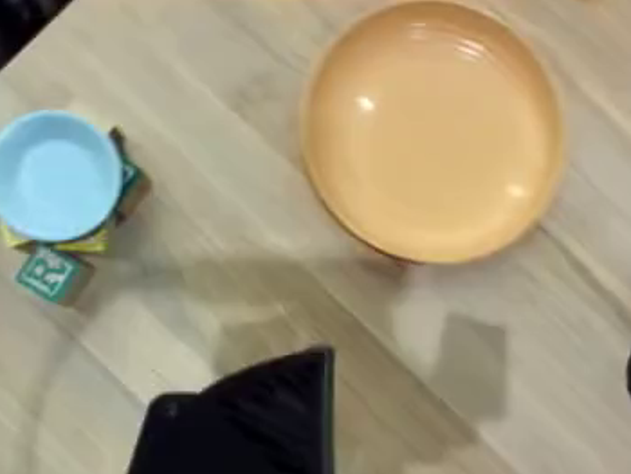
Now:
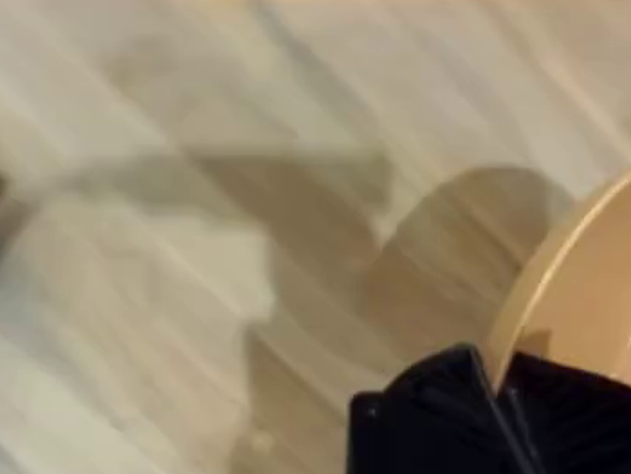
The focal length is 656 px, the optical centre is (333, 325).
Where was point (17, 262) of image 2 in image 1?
[157, 248]
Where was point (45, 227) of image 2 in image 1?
[180, 221]
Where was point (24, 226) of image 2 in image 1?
[164, 220]
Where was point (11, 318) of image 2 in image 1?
[150, 293]
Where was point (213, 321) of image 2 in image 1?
[311, 299]
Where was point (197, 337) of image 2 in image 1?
[298, 312]
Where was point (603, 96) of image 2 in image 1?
out of view
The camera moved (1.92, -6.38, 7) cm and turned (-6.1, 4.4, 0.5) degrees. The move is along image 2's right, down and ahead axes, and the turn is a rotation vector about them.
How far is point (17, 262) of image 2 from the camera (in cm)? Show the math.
In image 1: (157, 248)
Lens distortion: small
With the camera's turn undone = (157, 248) rotated by (6.1, -4.4, -0.5) degrees = (97, 175)
Shift in y = 175 - 262 = -87 px
Pixels from centre = 175 - 325 = -150 px
Depth = (focal length * move down - pixels from centre * move ahead) / shift = (656 * (-6.38) - (-150) * 7) / (-87) = (-4185.28 - (-1050)) / (-87) = -3135.28 / (-87) = 36.0 cm
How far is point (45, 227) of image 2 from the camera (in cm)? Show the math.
In image 1: (180, 221)
Lens distortion: small
With the camera's turn undone = (180, 221) rotated by (6.1, -4.4, -0.5) degrees = (120, 146)
Shift in y = 146 - 227 = -81 px
Pixels from centre = 146 - 325 = -179 px
Depth = (focal length * move down - pixels from centre * move ahead) / shift = (656 * (-6.38) - (-179) * 7) / (-81) = (-4185.28 - (-1253)) / (-81) = -2932.28 / (-81) = 36.2 cm
